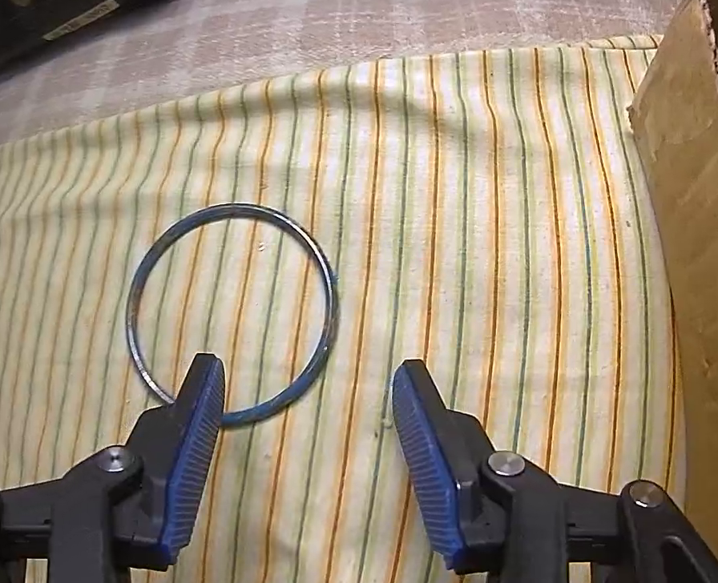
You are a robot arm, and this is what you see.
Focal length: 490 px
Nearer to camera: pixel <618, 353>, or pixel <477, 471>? Pixel <477, 471>
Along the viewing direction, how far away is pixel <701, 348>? Roughly 96 millimetres
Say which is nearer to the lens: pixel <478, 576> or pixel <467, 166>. Pixel <478, 576>
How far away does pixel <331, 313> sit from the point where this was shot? Roughly 142 millimetres
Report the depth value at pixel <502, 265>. Roughly 137 millimetres
